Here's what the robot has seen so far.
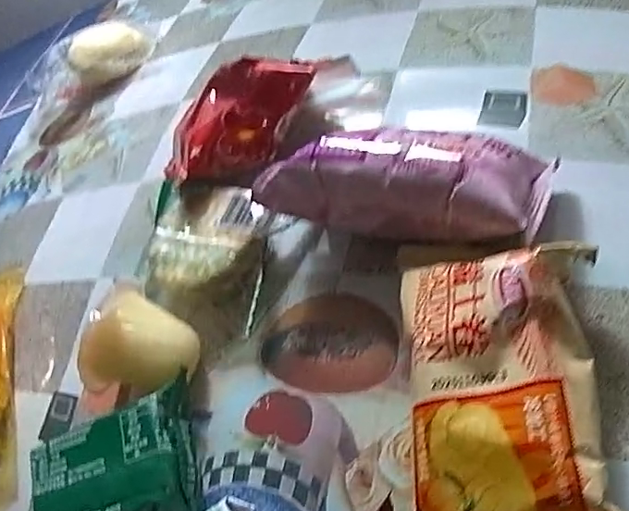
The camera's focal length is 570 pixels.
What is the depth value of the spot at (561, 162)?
Around 21.4 centimeters.

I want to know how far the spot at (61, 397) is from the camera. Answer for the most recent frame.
That's 24.3 centimeters.

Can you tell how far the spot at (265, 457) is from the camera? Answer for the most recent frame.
Approximately 18.8 centimeters.

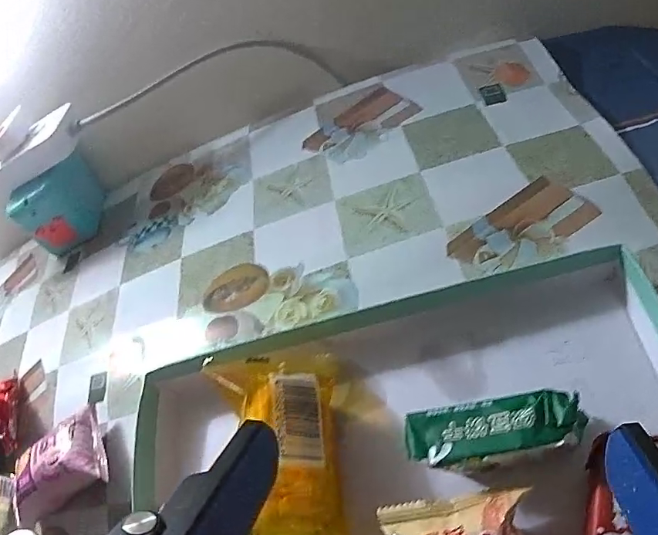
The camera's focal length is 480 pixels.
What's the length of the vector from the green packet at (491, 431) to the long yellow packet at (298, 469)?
Just about 8.5 centimeters.

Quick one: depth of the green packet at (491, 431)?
Maybe 17.3 centimeters.

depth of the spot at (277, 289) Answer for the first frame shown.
Depth: 22.7 centimeters.

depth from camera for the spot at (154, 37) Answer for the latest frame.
Looks like 37.7 centimeters.

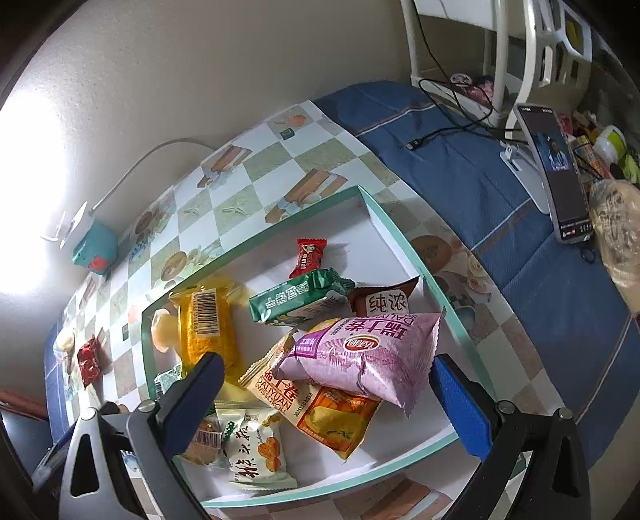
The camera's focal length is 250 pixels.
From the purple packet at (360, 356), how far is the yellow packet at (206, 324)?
It comes to 14.3 centimeters.

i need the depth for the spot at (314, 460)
Estimated at 16.4 centimeters.

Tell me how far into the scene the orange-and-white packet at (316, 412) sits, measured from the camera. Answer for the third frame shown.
Roughly 15.0 centimeters.

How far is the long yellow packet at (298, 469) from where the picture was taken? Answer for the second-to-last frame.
Roughly 19.5 centimeters.

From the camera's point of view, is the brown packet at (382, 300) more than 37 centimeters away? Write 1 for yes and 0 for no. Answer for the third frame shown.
0

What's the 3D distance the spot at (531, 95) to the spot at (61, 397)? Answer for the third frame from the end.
The distance is about 25.2 centimeters.

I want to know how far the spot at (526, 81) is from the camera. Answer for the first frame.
Somewhere near 24.7 centimeters.

